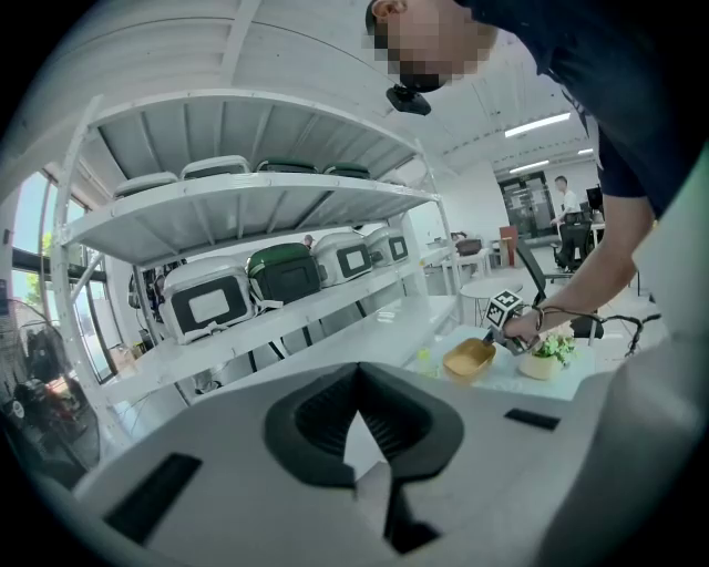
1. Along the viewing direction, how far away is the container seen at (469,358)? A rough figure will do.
Depth: 0.46 m.
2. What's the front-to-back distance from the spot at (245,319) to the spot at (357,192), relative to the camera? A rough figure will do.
The gap is 0.15 m.
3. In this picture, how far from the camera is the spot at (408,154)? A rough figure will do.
It's 1.12 m away.
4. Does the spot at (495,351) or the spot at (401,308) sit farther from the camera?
The spot at (401,308) is further away.
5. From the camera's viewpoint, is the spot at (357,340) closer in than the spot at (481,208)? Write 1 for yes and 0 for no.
1
